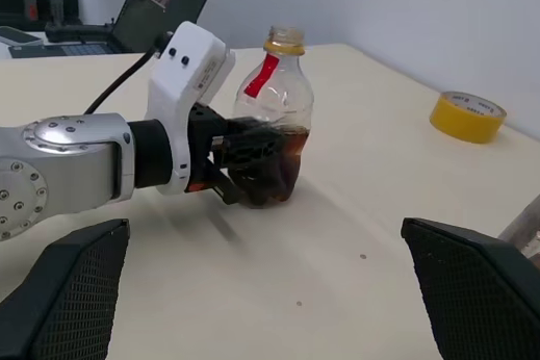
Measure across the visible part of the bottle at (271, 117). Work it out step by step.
Actual size ≈ 14.3 cm
Endpoints: (261, 205), (283, 28)
Size in the image = √((283 − 261)² + (205 − 28)²) = 178 px
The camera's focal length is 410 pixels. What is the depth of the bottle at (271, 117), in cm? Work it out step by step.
Distance from the camera = focal length × actual size / size in the image = 410 × 14.3 / 178 = 32.9 cm
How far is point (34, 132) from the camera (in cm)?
23.2
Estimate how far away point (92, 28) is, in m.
0.992
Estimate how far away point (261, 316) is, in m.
0.267
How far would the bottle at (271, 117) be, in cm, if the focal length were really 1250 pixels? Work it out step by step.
Distance from the camera = focal length × actual size / size in the image = 1250 × 14.3 / 178 = 100.4 cm
